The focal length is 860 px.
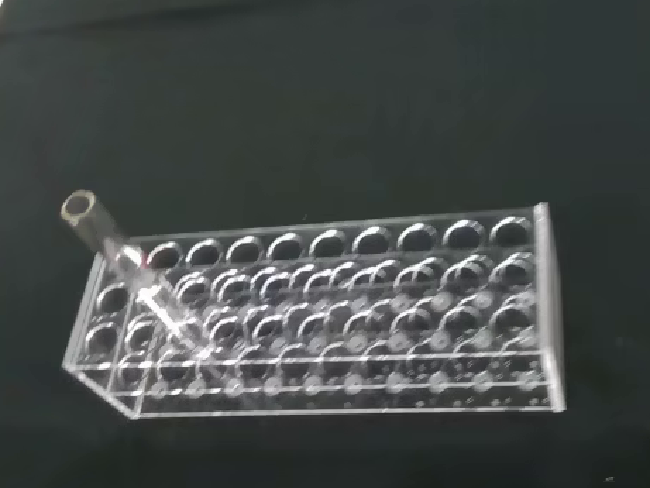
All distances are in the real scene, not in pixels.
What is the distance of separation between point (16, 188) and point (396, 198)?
29.3 centimetres

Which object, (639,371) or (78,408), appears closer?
(639,371)

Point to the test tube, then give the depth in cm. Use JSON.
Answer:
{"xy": [127, 260], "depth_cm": 44.3}

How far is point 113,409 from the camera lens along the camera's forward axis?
518 mm

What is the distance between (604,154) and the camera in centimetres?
50.9

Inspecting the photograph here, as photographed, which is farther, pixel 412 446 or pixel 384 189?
pixel 384 189

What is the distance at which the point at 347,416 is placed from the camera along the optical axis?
1.538 feet

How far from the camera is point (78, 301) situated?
0.574 meters

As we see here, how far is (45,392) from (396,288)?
239mm

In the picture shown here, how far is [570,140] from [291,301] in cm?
20.1

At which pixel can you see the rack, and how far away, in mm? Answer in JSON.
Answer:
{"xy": [339, 312], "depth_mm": 455}

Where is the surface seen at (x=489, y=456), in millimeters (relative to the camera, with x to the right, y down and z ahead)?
(83, 108, 433)

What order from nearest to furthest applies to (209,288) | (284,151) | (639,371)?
(639,371), (209,288), (284,151)

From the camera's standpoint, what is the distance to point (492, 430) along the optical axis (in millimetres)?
439

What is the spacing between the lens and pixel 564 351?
1.475ft

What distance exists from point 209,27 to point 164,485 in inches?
14.40

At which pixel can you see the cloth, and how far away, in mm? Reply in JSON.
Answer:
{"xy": [481, 64], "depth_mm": 578}

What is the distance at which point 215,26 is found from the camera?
68.3cm

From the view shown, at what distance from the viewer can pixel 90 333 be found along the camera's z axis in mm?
470

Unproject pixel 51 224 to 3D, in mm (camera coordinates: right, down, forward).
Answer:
(-191, -13, 619)
